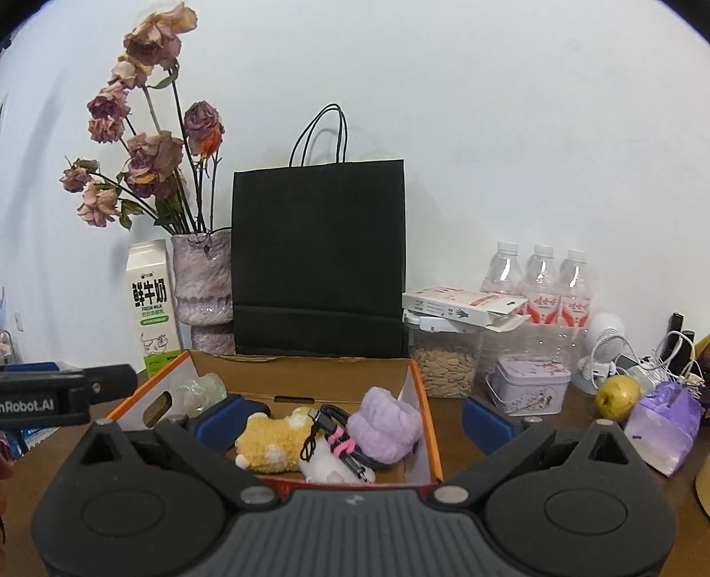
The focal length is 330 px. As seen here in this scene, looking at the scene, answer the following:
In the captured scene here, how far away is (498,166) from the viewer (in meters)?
0.440

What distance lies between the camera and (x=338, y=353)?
457 millimetres

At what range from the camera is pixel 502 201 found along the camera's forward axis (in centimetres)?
45.5

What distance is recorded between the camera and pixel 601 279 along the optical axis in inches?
17.65

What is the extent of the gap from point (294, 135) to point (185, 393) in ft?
1.424

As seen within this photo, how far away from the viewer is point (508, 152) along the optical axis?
0.429m

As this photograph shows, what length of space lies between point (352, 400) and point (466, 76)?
0.537m

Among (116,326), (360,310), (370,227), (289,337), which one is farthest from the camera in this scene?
(116,326)

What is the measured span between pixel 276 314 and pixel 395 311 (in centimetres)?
16.9

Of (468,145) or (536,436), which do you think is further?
(468,145)

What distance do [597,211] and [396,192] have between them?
0.359m

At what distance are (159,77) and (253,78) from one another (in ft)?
0.859

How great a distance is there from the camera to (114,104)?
0.275m

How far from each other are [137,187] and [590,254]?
0.701 meters

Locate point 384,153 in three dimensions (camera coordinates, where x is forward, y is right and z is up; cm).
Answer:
(47.1, 4.5, 26.3)

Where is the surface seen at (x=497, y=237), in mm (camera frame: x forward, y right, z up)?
(475, 222, 131)

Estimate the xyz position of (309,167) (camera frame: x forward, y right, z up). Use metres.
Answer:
(0.401, -0.062, 0.203)

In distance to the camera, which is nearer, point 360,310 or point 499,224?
point 360,310

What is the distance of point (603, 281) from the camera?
17.67 inches

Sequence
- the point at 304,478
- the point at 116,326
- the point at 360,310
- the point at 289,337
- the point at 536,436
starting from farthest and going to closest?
the point at 116,326, the point at 289,337, the point at 360,310, the point at 304,478, the point at 536,436

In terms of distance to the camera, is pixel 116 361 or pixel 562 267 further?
pixel 116 361

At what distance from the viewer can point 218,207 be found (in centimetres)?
54.9

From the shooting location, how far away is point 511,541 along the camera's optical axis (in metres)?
0.041
